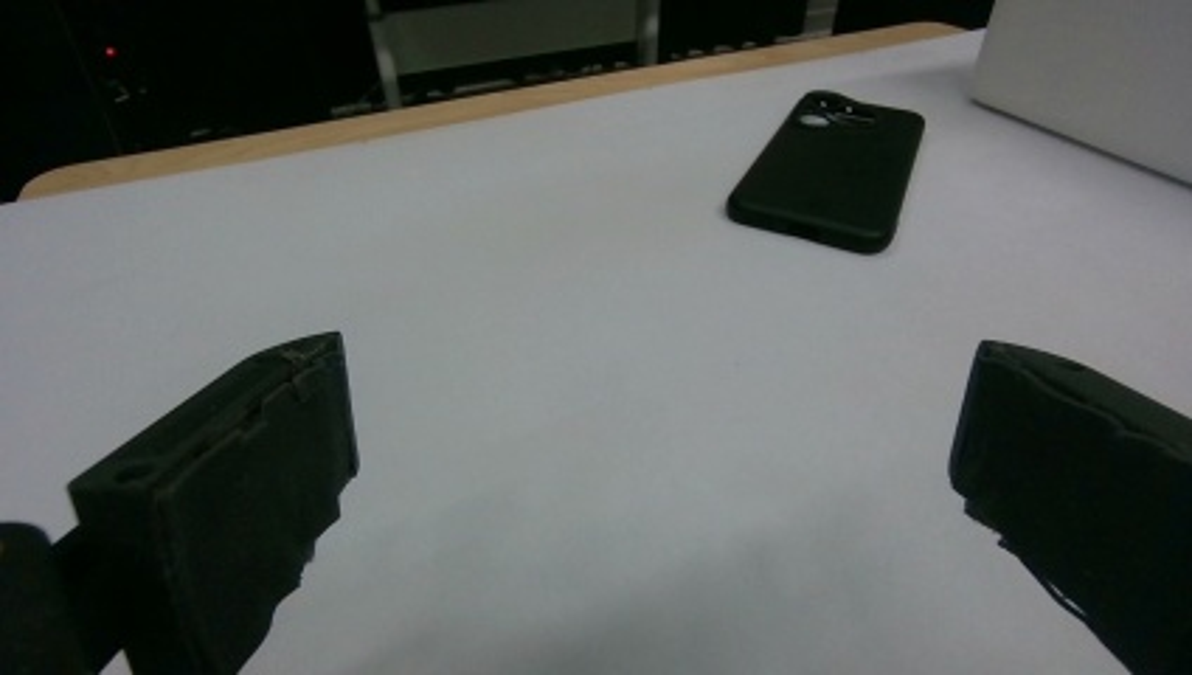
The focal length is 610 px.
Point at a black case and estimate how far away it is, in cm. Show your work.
Position in the image: (827, 170)
Opposite edges: (764, 151), (905, 187)
Size in pixels = sqrt((905 - 764)^2 + (187 - 151)^2) = 146 px
Actual size: about 7.4 cm
Distance = focal length * actual size / size in pixels = 610 * 7.4 / 146 = 30.9 cm
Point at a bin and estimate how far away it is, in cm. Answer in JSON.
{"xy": [1097, 68], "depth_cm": 33.7}
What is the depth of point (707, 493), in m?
0.182
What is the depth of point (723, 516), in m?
0.176
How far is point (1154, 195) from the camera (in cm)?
31.7
